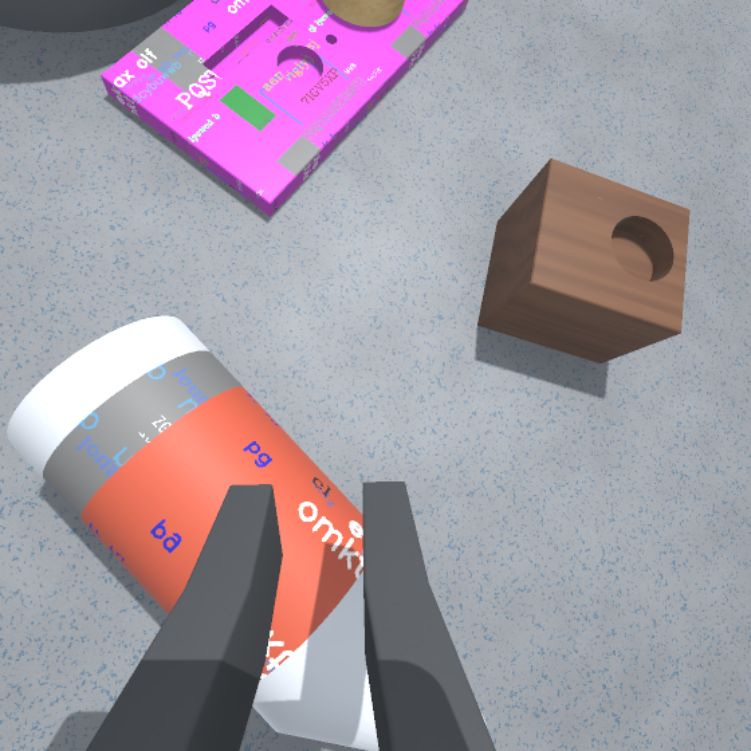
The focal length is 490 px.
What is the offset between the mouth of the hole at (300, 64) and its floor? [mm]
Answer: 6 mm
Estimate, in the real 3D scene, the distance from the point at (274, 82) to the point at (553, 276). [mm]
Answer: 149 mm
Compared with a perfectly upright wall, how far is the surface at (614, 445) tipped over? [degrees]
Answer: 90 deg
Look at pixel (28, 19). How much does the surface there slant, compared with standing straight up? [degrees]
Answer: 7 deg
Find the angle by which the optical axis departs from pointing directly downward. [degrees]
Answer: 17 deg
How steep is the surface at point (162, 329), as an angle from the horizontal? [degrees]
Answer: 51 deg
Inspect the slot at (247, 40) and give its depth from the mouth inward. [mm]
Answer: 7 mm
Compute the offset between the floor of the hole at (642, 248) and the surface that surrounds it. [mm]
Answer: 11 mm
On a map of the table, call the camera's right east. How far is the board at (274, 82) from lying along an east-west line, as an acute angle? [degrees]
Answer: 55 deg
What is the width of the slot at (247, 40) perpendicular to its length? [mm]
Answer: 10 mm
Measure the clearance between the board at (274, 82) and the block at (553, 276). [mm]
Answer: 81 mm
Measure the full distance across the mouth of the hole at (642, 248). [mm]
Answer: 28 mm
